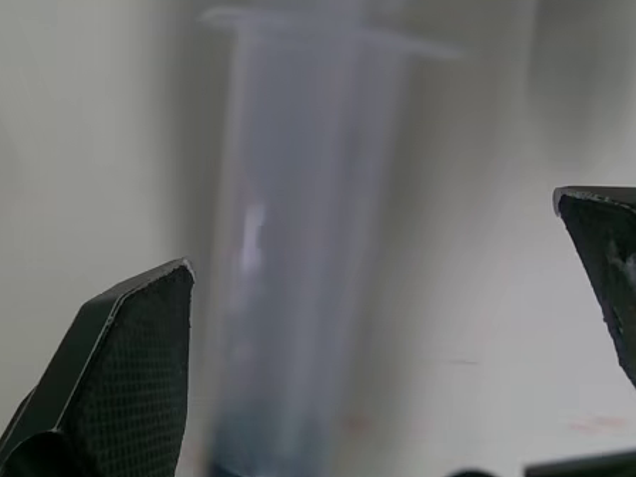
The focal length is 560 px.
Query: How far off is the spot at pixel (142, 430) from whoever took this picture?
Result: The camera is 0.076 metres from the spot at pixel (142, 430).
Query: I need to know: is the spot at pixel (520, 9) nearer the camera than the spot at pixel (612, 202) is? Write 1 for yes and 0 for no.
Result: 0
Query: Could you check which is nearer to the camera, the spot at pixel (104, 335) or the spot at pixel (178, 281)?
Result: That's the spot at pixel (104, 335).
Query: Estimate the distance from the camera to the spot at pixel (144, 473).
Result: About 0.074 metres.
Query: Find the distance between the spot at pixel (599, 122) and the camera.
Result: The camera is 0.118 metres from the spot at pixel (599, 122).
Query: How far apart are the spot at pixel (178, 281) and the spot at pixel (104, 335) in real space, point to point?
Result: approx 0.025 metres
